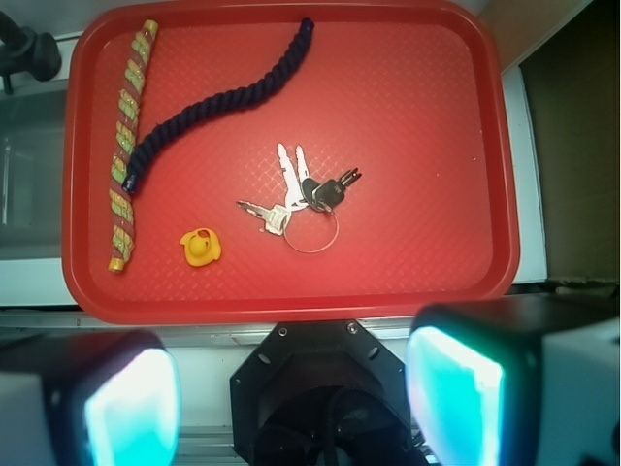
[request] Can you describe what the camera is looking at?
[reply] The camera looks down at a red tray holding a few small items: a bunch of keys on a ring, a yellow rubber duck, a dark twisted rope and a multicoloured twisted stick-like item. Parts of a gripper with brightly glowing fingers show along the bottom edge. A grey basin is partly visible to the left.
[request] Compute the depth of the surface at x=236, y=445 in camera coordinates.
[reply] 26.3 centimeters.
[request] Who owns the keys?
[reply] Can't tell from the photo.
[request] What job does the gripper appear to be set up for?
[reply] It appears to be set up to pick up small items from a tray.
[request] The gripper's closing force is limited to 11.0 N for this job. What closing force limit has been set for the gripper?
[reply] 11.0 N
